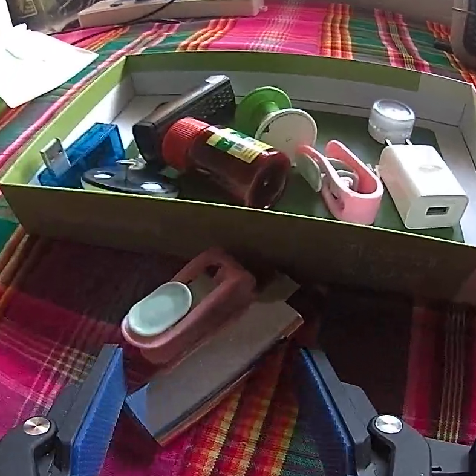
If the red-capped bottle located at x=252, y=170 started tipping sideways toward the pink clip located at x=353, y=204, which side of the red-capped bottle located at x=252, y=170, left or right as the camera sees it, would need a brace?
right

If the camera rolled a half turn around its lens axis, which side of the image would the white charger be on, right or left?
left

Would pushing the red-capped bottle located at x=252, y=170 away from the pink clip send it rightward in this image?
no

